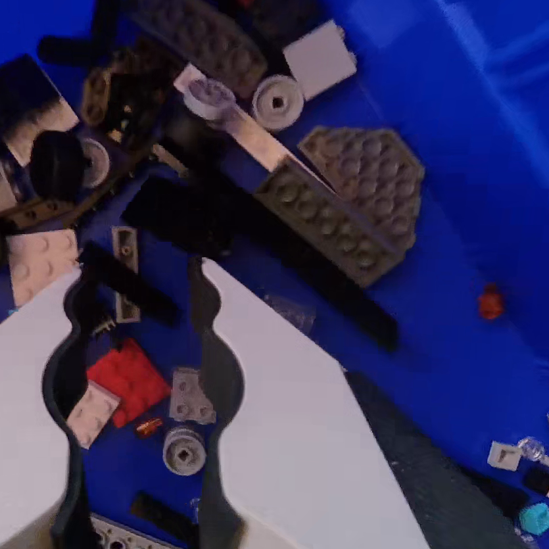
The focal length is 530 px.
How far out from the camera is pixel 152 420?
17.6cm

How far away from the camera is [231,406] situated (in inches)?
3.98

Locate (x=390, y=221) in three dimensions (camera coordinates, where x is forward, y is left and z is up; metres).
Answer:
(0.183, -0.033, 0.015)

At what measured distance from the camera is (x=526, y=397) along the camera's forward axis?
0.20 metres

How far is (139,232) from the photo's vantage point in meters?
0.17

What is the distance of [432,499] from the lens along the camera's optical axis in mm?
77

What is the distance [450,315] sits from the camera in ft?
0.64

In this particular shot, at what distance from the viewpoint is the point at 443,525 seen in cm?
7.4

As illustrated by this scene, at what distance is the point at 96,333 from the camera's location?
0.556 ft

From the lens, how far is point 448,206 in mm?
187
